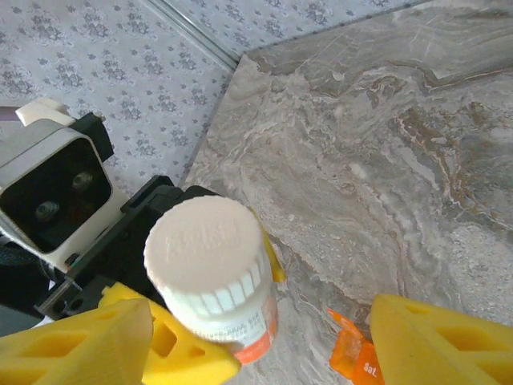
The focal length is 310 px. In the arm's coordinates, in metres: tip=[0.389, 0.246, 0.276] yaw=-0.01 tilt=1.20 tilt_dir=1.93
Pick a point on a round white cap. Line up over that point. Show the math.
Round white cap: at (205, 258)
Where the gripper would land: (482, 369)
Error right in the picture: about -0.013 m
Error up in the picture: about 0.017 m
Picture right, in the arm's axes = (cos(yaw), sin(yaw)) = (cos(-0.01), sin(-0.01)) = (1.000, -0.010)
Picture up, in the arm's axes = (-sin(yaw), cos(yaw)) = (0.010, 1.000)
Move = error right * picture right + error up * picture up = -0.013 * (1.000, -0.010) + 0.017 * (0.010, 1.000) = (-0.013, 0.017) m
Goal = tip + move = (0.389, 0.246) + (-0.013, 0.017) = (0.376, 0.263) m
Distance to move = sqrt((-0.013)^2 + 0.017^2) = 0.021 m
Lined up before the move (within 0.02 m)? 0.021 >= 0.02, so no
